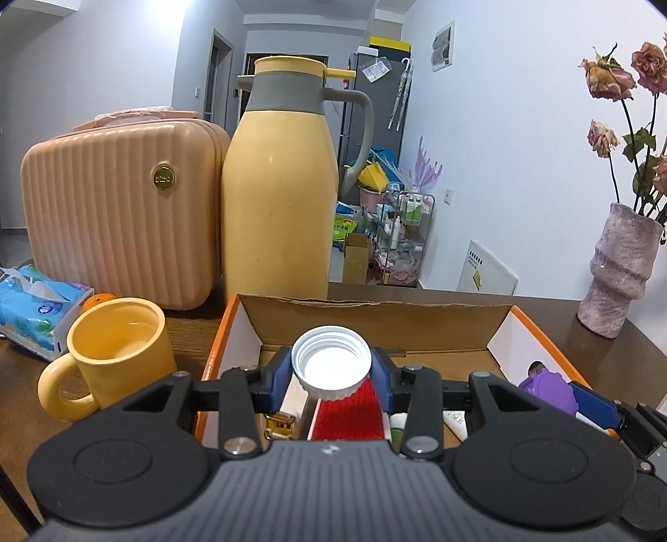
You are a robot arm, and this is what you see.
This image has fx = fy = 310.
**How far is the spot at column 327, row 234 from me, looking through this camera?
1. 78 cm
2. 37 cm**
2. 37 cm

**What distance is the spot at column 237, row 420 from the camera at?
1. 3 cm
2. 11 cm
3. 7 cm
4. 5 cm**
3. 7 cm

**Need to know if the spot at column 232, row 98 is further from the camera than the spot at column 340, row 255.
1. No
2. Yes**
2. Yes

